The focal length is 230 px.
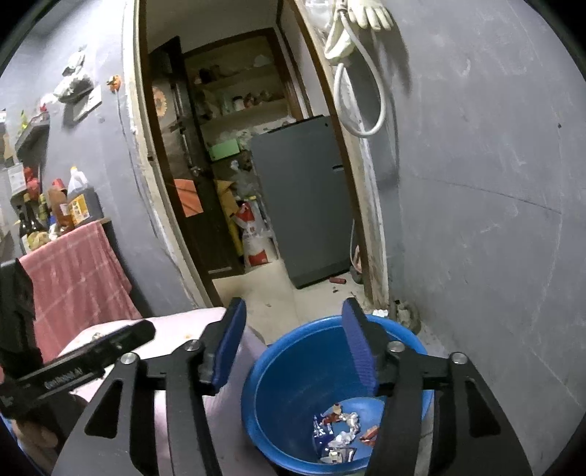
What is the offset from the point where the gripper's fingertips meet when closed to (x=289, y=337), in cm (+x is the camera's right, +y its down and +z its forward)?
(-0.3, 12.6, 24.0)

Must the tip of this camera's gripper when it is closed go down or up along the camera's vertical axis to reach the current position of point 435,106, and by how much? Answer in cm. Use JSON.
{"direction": "up", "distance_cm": 37.4}

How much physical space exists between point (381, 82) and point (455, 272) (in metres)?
0.60

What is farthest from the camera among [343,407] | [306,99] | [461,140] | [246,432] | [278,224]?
[306,99]

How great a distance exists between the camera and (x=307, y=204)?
1.11 m

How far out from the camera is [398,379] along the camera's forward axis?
60 millimetres

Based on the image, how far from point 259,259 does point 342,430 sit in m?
1.41

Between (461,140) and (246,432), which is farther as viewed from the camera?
(461,140)

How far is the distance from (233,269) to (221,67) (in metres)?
1.83

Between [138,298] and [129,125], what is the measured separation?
0.68 metres

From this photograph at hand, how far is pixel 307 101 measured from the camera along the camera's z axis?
1.52m

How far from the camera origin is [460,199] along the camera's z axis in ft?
1.42

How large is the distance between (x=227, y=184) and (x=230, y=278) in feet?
2.31

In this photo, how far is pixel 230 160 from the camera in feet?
5.31

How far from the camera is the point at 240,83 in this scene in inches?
63.45

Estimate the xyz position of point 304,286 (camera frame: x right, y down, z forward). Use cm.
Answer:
(7.8, 24.3, 127.9)

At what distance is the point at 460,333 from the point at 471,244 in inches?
11.85

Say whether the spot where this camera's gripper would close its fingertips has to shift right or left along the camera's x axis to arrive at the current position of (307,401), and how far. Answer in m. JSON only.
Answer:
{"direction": "right", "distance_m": 0.033}

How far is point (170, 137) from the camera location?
1311 mm

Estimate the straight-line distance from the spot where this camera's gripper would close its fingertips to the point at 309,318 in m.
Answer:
0.95

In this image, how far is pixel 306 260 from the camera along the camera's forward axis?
1210 millimetres

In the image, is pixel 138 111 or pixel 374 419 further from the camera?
pixel 138 111

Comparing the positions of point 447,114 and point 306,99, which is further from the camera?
point 306,99

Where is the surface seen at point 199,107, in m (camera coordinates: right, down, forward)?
(-0.790, -1.178, 1.570)

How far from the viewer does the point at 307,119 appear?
984 mm

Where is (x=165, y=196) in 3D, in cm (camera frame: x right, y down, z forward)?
(-44.8, -17.0, 70.3)

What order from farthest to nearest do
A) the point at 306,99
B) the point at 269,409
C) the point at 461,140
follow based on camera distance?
the point at 306,99 > the point at 461,140 > the point at 269,409
